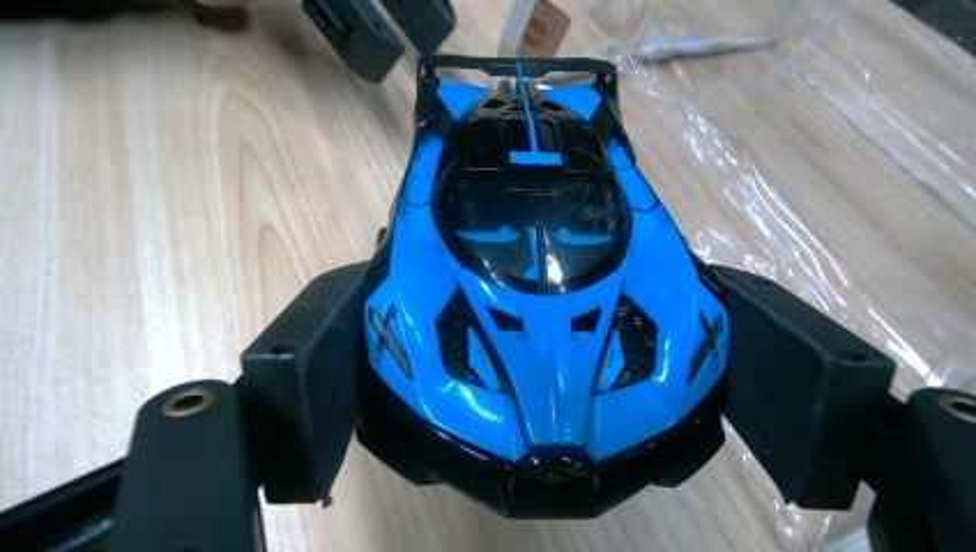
(1) the blue toy car near x=546, y=318, width
Answer in cm. Answer in a sentence.
Solution: From the image, the width of the blue toy car near x=546, y=318 is estimated at 6.0 cm.
